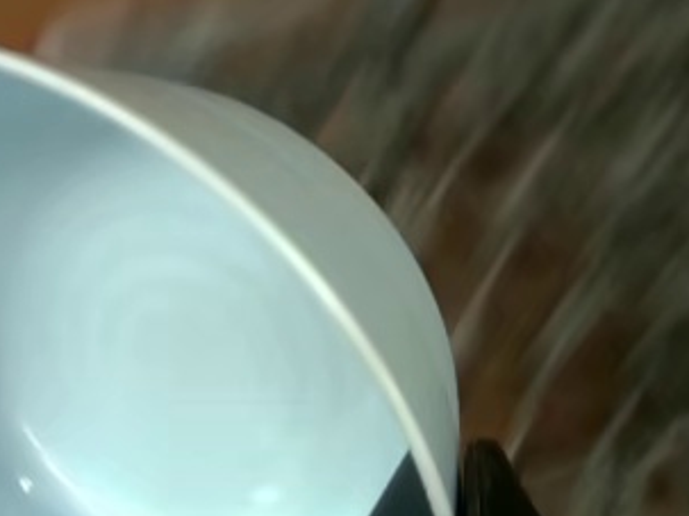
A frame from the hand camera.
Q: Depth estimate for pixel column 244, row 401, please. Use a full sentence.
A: The range from the camera to pixel column 244, row 401 is 153 millimeters.
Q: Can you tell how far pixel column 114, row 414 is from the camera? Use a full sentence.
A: The distance from the camera to pixel column 114, row 414 is 162 millimeters.
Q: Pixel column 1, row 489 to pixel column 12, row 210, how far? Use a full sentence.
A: The vector from pixel column 1, row 489 to pixel column 12, row 210 has a length of 58 millimeters.
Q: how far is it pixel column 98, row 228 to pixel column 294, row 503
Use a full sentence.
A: The distance from pixel column 98, row 228 to pixel column 294, row 503 is 66 millimeters.
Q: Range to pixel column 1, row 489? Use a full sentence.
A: Pixel column 1, row 489 appears at a camera distance of 163 millimeters.
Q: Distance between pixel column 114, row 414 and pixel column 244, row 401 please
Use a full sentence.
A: Pixel column 114, row 414 and pixel column 244, row 401 sit about 28 millimeters from each other.
